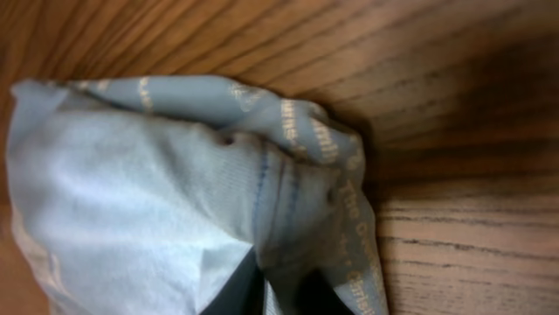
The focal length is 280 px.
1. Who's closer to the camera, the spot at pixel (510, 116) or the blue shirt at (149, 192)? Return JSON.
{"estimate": "spot at pixel (510, 116)"}
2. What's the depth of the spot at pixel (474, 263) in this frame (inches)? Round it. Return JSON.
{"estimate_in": 4}
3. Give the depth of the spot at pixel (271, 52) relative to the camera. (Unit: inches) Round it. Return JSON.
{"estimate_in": 4}
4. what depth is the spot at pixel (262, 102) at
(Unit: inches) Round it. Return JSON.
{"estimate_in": 4}
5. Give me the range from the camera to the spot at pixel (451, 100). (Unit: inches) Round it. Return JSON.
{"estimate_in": 3}
